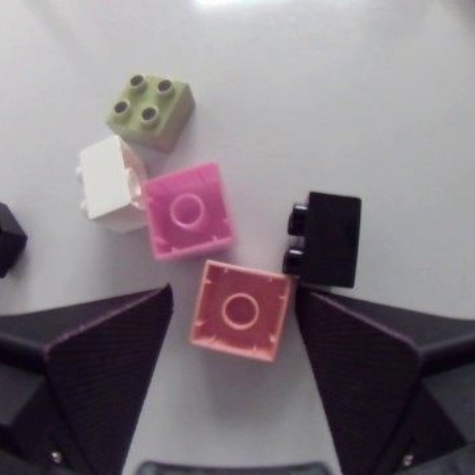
(1) distance camera the salmon brick
(in meters)
Solution: 0.11
(2) Check whether the salmon brick measures more than 0.02 meters from side to side. Yes or no?
Solution: yes
